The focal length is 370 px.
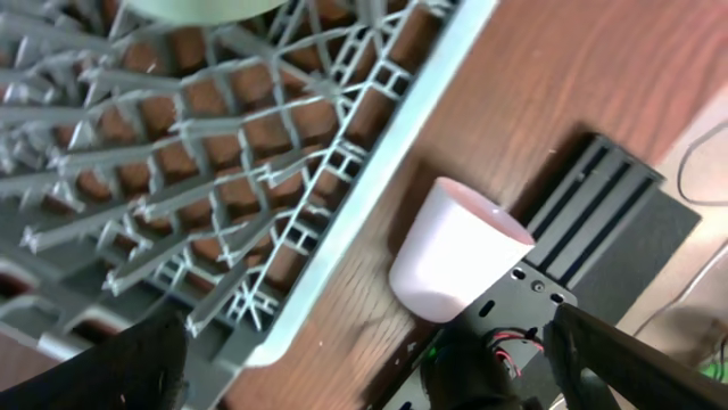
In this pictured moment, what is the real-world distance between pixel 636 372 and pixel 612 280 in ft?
0.878

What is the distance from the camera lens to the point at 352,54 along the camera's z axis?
0.251 meters

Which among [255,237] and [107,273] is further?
[107,273]

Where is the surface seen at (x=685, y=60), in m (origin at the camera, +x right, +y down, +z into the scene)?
(0.227, -0.099, 0.256)

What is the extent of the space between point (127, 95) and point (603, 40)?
0.347 metres

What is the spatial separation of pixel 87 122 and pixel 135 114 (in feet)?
0.125

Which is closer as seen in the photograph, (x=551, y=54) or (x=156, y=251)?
(x=551, y=54)

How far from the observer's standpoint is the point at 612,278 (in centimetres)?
28.6

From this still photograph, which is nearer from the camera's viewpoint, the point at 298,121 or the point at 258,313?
the point at 298,121

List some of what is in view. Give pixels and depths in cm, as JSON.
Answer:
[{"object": "pink cup", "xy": [455, 268], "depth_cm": 23.0}, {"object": "black mounting plate", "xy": [592, 216], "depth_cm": 26.8}]

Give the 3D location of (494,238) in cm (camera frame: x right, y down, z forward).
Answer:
(7.8, 2.1, 21.5)

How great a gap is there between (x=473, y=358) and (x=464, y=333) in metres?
0.022

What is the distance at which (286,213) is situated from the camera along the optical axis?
11.01 inches

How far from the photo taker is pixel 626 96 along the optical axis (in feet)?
0.863

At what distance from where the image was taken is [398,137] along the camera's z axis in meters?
0.248

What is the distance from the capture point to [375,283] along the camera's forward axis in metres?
0.307

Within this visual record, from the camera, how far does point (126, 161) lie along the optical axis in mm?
290

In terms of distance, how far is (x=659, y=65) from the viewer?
0.844ft
